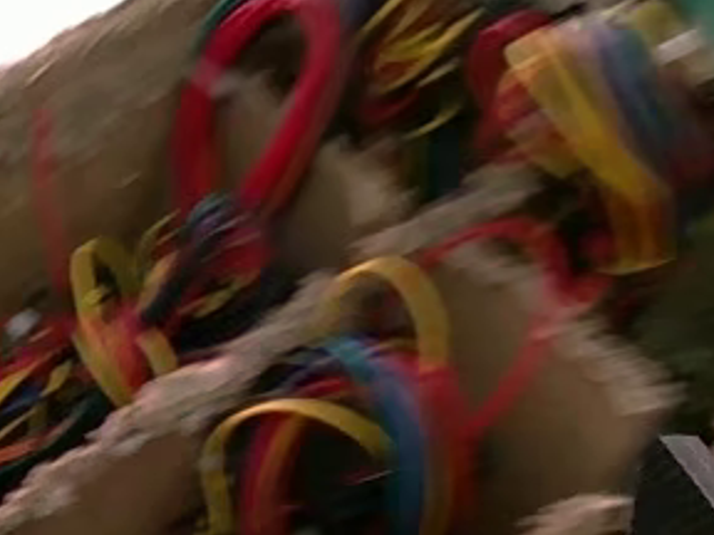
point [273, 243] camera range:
30.5 cm
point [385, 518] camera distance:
28.2 cm
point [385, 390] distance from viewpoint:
27.1 cm
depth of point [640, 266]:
28.5 cm
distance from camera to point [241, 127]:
31.2 cm
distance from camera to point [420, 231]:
29.0 cm
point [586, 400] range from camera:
27.5 cm
